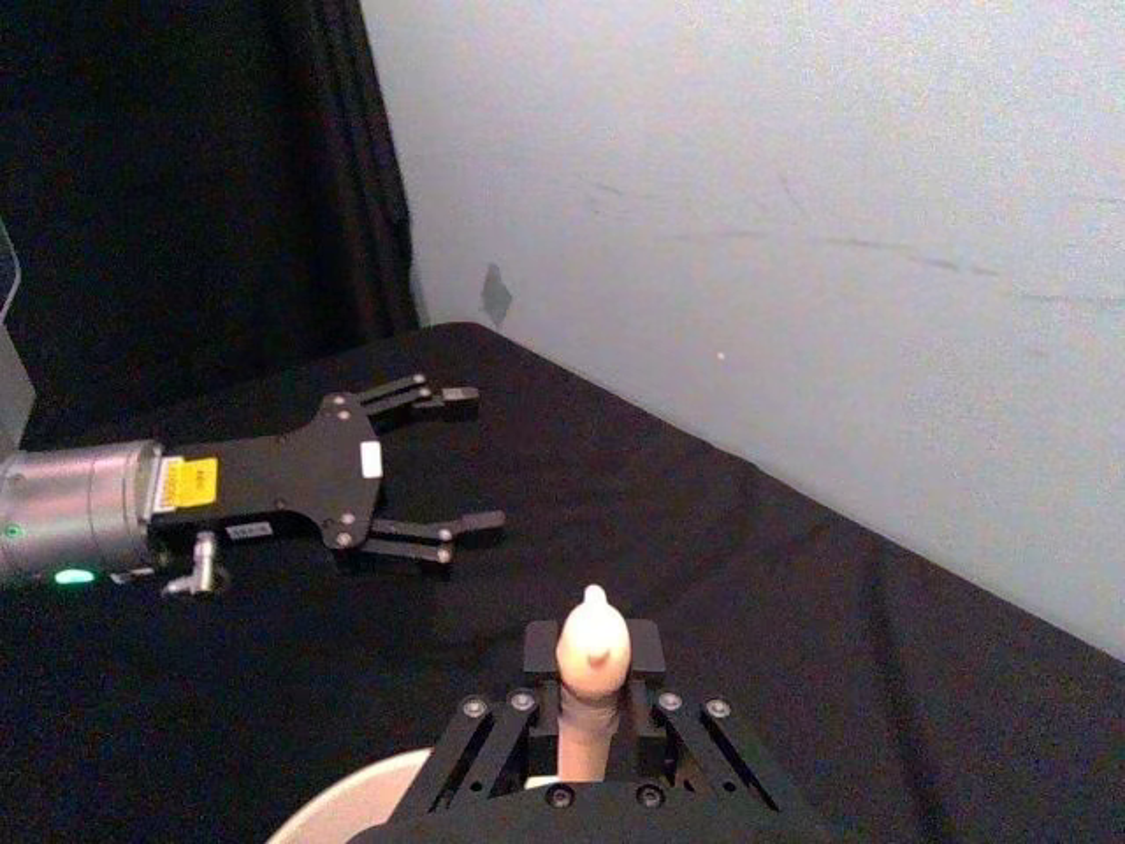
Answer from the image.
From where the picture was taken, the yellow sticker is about 30 cm away.
